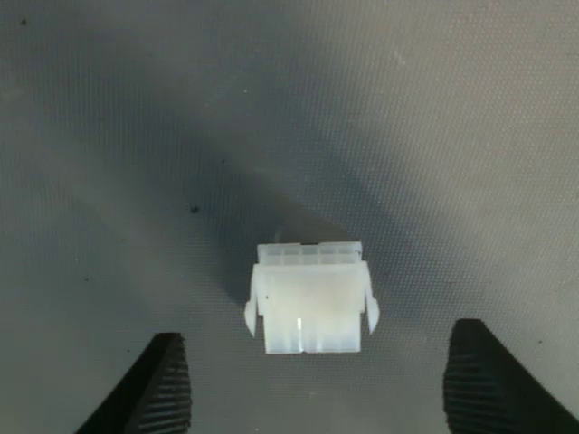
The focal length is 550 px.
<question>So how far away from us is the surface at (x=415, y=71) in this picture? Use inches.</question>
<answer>4.2</answer>
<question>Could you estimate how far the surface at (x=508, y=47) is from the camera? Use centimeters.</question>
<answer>10.4</answer>
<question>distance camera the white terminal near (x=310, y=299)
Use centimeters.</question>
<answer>11.6</answer>
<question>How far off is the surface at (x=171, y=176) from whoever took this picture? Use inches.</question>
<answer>4.5</answer>
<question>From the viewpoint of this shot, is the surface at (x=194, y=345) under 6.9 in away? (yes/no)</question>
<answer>Yes.</answer>
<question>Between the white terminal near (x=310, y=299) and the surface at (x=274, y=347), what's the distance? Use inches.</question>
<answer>0.6</answer>
